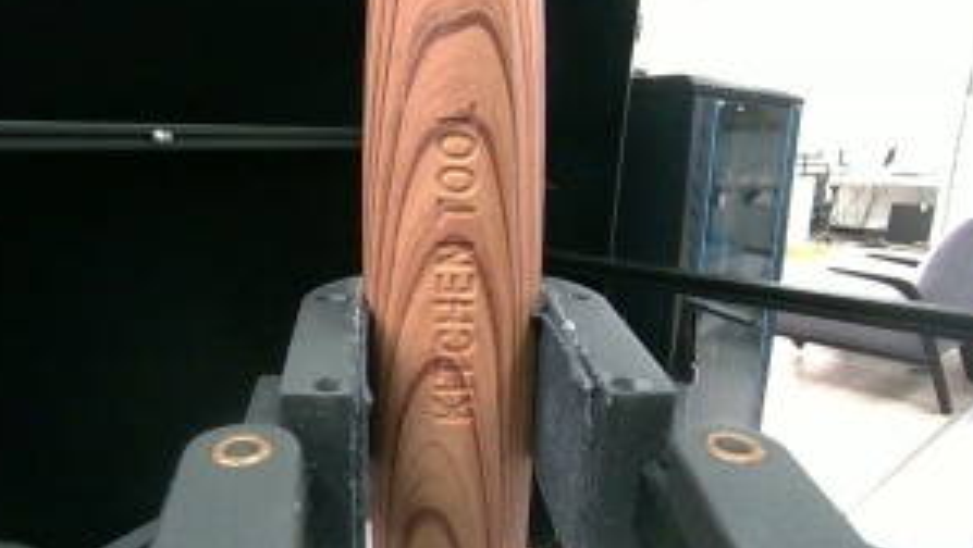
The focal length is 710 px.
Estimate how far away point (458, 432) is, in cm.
9.8
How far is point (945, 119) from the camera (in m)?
3.57
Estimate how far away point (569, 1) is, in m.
1.31
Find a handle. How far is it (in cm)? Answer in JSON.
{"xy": [452, 291], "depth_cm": 9.5}
